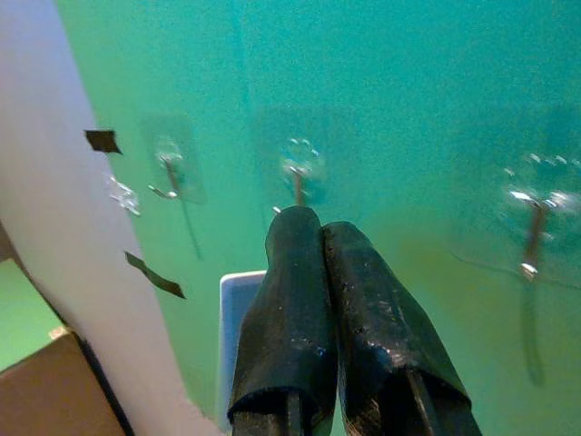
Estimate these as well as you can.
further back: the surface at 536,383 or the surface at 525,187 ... The surface at 536,383
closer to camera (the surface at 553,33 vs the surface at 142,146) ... The surface at 553,33
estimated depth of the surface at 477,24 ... 107 mm
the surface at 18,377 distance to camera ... 661 mm
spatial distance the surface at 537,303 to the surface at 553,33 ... 86 mm
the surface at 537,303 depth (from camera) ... 127 mm
